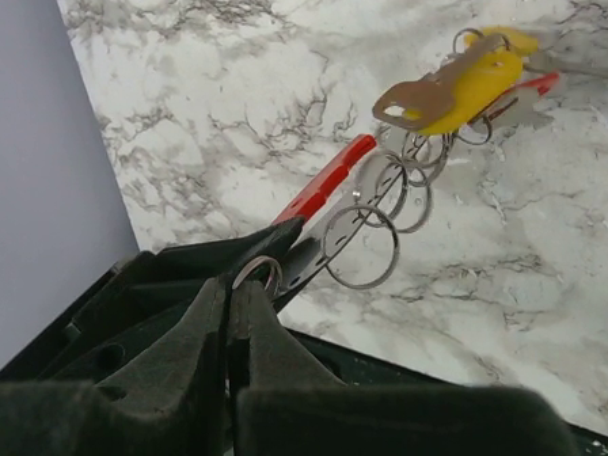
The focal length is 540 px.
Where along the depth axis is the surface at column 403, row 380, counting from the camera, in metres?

0.451 metres.

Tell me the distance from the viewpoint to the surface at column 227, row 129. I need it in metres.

0.481 metres.

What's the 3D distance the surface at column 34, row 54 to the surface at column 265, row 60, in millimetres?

388 millimetres.

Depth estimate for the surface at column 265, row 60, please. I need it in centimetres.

41.3 centimetres.

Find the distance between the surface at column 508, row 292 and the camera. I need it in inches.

13.7 inches.

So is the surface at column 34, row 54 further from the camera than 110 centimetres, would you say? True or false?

False.

